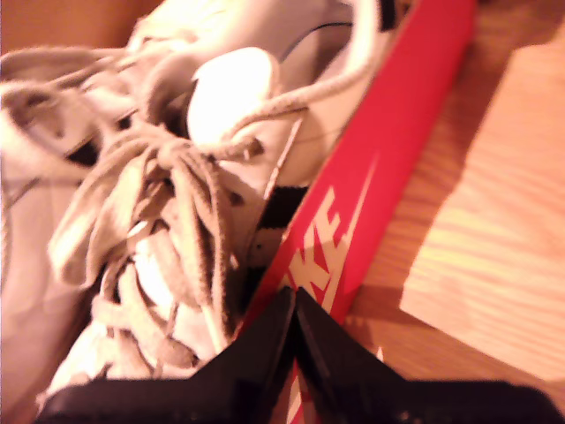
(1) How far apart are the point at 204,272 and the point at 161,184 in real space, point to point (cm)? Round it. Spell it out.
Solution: Three centimetres
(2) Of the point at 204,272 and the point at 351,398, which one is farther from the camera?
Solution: The point at 204,272
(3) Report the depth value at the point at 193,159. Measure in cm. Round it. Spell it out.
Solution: Eleven centimetres
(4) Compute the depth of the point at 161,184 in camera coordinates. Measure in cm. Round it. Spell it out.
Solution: Twelve centimetres
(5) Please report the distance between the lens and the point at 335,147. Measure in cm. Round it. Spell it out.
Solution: Thirteen centimetres
